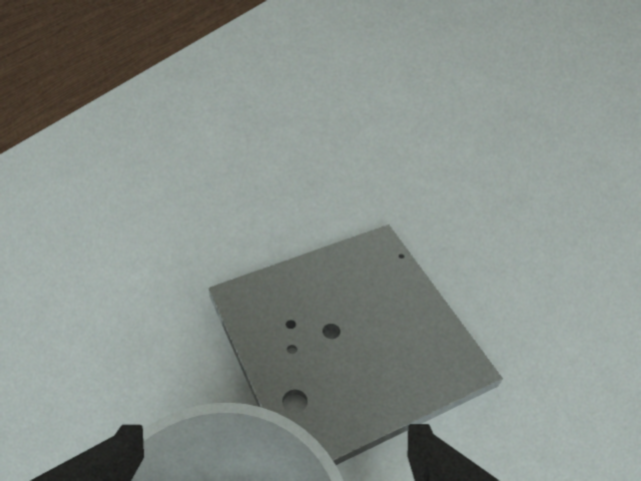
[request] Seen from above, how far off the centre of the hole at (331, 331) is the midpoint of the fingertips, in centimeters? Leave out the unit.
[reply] 14.9
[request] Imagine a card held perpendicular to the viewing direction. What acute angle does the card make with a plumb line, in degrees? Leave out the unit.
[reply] 50
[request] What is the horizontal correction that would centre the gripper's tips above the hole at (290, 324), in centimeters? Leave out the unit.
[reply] 15.1
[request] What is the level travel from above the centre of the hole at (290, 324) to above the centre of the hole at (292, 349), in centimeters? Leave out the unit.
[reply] 1.9
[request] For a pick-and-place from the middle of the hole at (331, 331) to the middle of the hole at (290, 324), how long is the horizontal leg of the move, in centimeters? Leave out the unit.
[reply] 2.7
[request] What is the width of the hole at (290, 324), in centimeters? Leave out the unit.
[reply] 0.7
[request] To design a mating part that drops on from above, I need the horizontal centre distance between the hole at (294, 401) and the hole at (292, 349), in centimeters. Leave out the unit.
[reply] 3.5
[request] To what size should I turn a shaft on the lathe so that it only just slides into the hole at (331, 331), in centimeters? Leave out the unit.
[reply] 1.2
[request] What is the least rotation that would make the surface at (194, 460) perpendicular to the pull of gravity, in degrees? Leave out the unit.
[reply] 89
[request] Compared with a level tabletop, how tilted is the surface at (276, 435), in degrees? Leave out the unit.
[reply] 89
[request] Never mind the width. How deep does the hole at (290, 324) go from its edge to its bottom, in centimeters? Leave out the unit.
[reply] 0.9
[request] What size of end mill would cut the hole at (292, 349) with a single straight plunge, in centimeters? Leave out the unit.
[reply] 0.7
